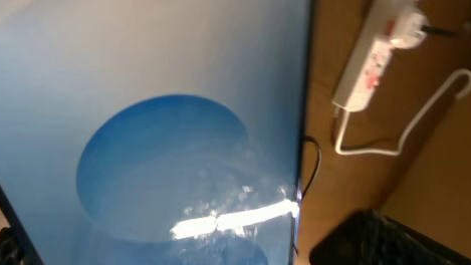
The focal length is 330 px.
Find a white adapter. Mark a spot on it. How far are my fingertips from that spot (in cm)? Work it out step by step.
Where the fingertips would meet: at (207, 232), depth: about 9.5 cm
White adapter: at (392, 31), depth: about 39.1 cm
Ahead = object depth - fingertip depth = 39.1 - 9.5 = 29.6 cm
Right of the fingertips: about 22.0 cm
Down from the fingertips: about -13.7 cm
Distance = sqrt(ahead^2 + right^2 + down^2) = sqrt(29.6^2 + 22.0^2 + (-13.7)^2) = 39.3 cm
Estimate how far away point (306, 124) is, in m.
0.465
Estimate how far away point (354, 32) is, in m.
0.428
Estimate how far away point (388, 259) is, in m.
0.083
